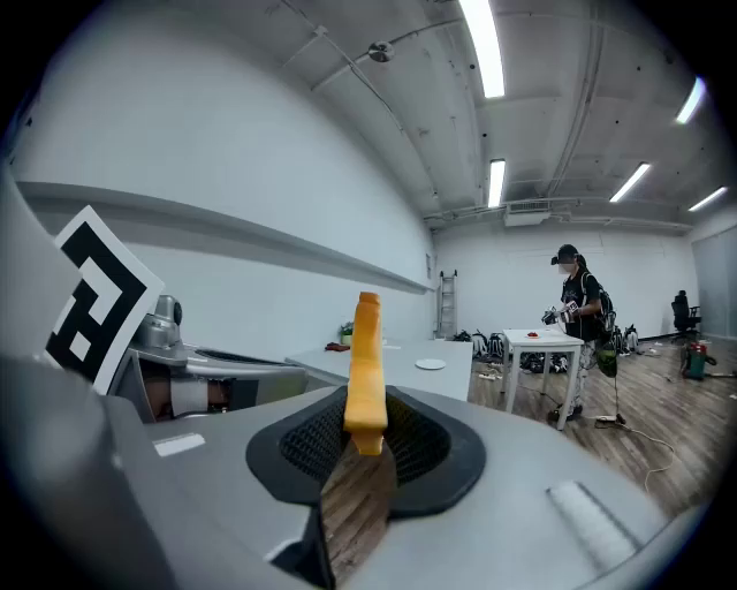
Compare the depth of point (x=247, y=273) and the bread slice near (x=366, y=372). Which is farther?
point (x=247, y=273)

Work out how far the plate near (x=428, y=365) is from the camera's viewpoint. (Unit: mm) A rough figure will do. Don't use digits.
seven hundred ninety-nine millimetres

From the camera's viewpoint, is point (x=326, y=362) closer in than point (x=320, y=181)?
yes

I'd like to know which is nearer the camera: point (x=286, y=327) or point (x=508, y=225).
point (x=286, y=327)

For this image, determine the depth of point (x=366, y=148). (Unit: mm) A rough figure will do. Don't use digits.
one thousand six hundred seven millimetres

